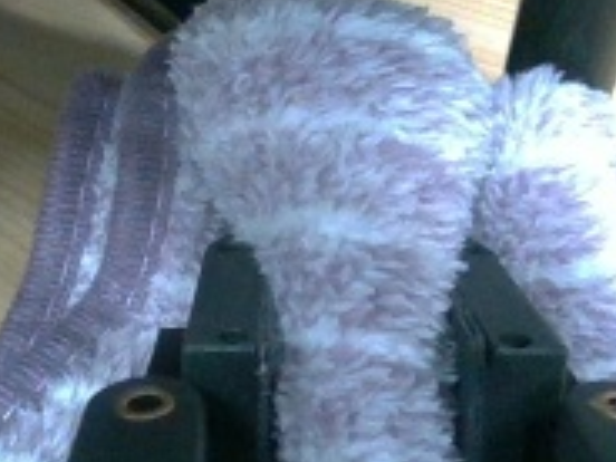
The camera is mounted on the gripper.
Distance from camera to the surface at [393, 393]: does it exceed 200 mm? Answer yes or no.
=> no
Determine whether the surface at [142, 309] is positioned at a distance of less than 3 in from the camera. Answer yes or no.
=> no
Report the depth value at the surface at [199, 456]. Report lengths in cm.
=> 6.3
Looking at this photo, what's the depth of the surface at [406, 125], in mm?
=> 100
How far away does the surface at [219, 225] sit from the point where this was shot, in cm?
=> 10.4
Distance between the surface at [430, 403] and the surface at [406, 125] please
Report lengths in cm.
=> 3.8
